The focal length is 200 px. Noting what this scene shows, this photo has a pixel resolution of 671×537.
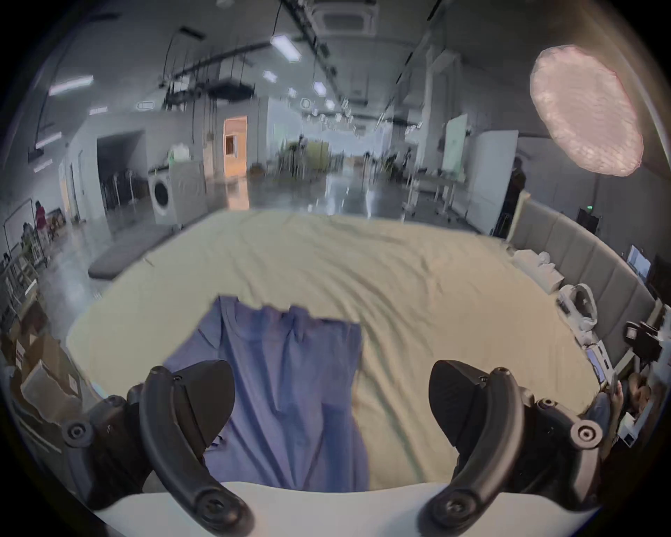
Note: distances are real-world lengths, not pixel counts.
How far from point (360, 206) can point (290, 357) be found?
3151 millimetres

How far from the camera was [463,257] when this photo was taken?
0.74 m

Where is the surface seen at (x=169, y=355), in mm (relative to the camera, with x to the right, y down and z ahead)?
(-326, 168, 274)

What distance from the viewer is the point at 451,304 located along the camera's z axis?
480 mm

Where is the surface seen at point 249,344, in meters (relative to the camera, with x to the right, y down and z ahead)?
(-0.163, 0.141, 0.334)

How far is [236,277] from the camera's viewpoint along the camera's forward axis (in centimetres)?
50.5

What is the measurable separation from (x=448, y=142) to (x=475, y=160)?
1.03m

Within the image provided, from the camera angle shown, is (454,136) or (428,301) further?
(454,136)

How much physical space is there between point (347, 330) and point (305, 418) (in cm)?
19.2

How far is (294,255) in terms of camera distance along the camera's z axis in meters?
0.63

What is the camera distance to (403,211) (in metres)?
3.14

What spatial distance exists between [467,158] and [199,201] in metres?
4.70

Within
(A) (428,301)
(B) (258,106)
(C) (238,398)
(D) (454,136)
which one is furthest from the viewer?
(B) (258,106)

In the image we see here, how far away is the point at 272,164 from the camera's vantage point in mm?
5876

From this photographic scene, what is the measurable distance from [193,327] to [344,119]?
758.2 centimetres

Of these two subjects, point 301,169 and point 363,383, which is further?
point 301,169

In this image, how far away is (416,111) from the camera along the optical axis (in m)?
5.12

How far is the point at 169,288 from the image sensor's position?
429 mm

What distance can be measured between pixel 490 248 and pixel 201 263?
1.35 m

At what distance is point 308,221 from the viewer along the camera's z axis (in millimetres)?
918

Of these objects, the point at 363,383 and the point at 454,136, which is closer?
the point at 363,383

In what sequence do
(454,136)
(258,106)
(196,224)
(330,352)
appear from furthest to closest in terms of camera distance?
(258,106), (454,136), (196,224), (330,352)

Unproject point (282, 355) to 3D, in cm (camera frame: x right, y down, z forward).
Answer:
(-9.5, 15.3, 32.4)
